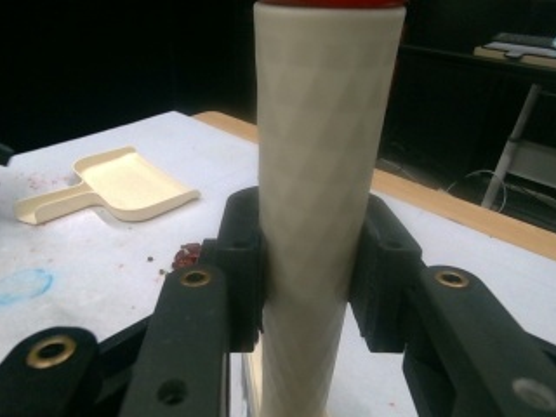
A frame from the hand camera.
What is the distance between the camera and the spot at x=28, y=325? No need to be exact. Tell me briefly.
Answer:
The spot at x=28, y=325 sits 303 millimetres from the camera.
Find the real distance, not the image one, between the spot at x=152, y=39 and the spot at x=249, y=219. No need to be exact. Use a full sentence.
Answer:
The straight-line distance between the spot at x=152, y=39 and the spot at x=249, y=219 is 1486 millimetres.
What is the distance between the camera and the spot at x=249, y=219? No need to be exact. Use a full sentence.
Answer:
The camera sees the spot at x=249, y=219 at a depth of 89 millimetres.
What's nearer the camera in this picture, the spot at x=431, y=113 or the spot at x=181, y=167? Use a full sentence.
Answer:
The nearer to the camera, of the spot at x=431, y=113 and the spot at x=181, y=167, is the spot at x=181, y=167.
